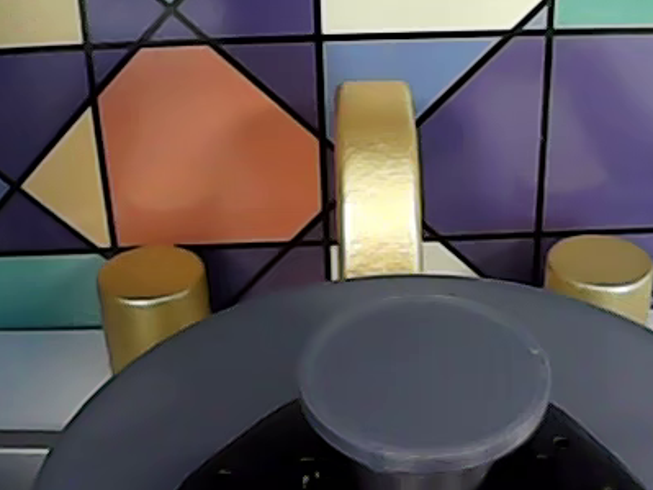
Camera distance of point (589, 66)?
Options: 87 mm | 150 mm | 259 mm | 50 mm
259 mm
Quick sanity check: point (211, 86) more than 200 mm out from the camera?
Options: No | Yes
Yes
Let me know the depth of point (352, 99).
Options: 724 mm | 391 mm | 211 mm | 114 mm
211 mm
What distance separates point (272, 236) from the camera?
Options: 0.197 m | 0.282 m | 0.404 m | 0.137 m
0.282 m
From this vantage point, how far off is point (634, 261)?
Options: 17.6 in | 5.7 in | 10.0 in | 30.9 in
10.0 in
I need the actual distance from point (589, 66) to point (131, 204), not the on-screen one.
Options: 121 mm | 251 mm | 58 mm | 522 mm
121 mm
